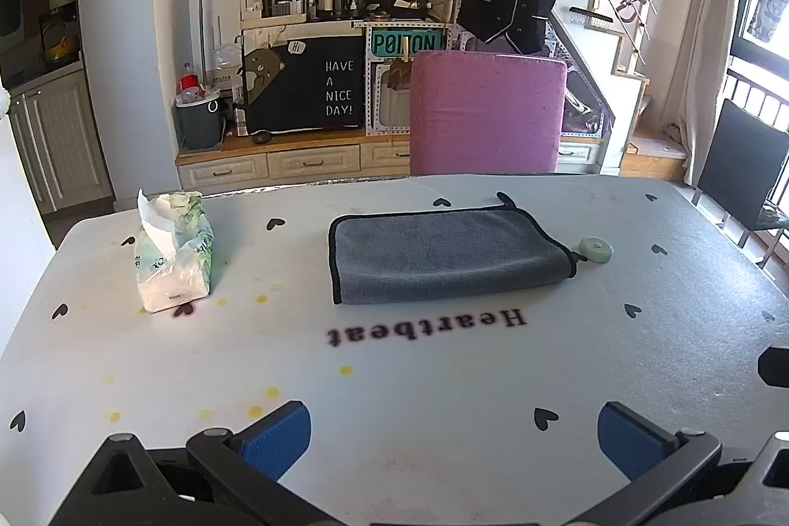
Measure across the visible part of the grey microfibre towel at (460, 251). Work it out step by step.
Physical span ≈ 29.5 cm
Edges: (330, 262), (561, 244)
Span in pixels = √((561 − 330)² + (262 − 244)²) = 232 px
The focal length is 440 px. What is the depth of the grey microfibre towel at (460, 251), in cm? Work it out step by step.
Depth = focal length × physical span ÷ span in pixels = 440 × 29.5 ÷ 232 = 55.9 cm
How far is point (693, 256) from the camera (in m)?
0.637
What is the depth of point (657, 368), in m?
0.453
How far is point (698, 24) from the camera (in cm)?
216.6
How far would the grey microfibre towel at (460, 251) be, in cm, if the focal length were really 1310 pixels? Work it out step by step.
Depth = focal length × physical span ÷ span in pixels = 1310 × 29.5 ÷ 232 = 166.6 cm
